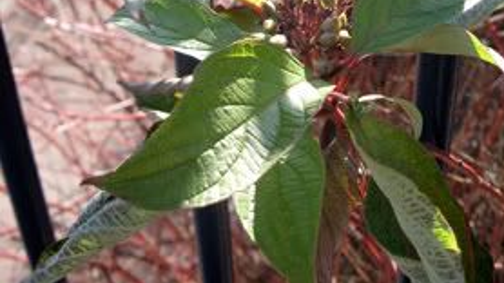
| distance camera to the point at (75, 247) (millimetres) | 495 |
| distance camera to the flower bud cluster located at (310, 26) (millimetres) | 525 |
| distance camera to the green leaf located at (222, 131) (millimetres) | 452 |
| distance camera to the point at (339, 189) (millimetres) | 526 |
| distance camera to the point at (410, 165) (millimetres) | 484 |
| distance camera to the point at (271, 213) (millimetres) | 467 |
